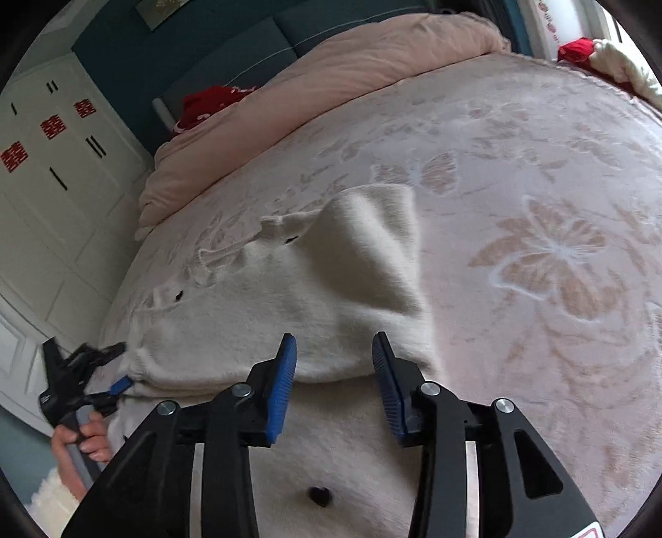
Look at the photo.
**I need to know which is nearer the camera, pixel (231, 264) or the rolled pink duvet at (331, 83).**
pixel (231, 264)

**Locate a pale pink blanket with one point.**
(538, 248)

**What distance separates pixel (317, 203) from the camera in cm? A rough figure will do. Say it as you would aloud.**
thirty-one centimetres

